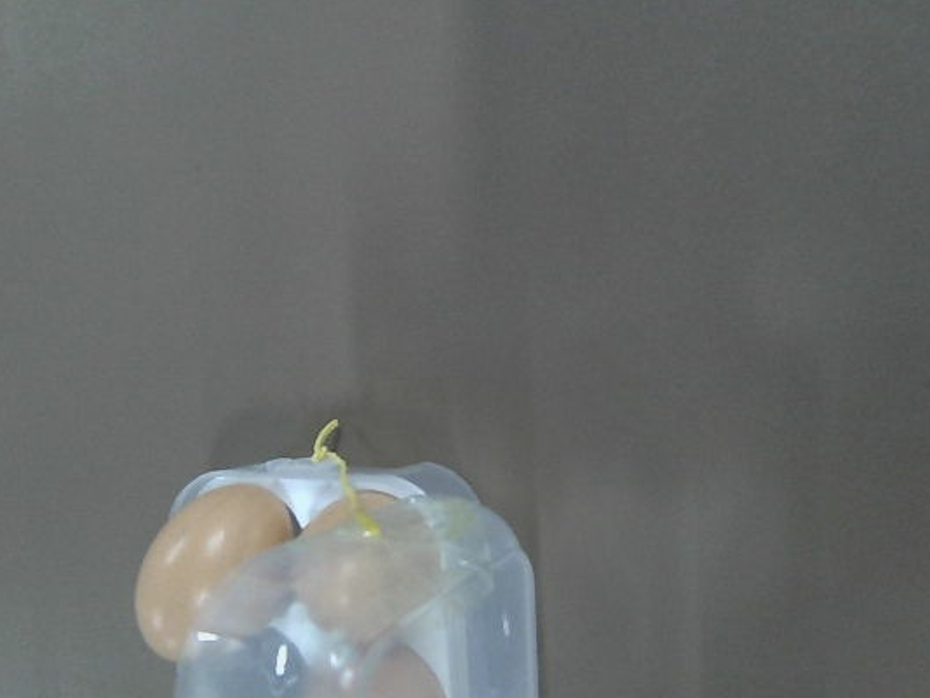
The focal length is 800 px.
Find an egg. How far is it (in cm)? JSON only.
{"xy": [234, 521], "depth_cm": 23.6}
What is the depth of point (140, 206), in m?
0.305
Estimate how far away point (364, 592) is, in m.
0.207
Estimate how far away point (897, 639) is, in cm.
21.6
